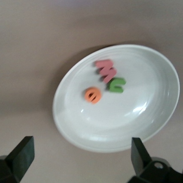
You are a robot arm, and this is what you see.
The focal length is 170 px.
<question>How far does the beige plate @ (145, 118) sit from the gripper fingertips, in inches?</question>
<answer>6.7 inches, roughly.</answer>
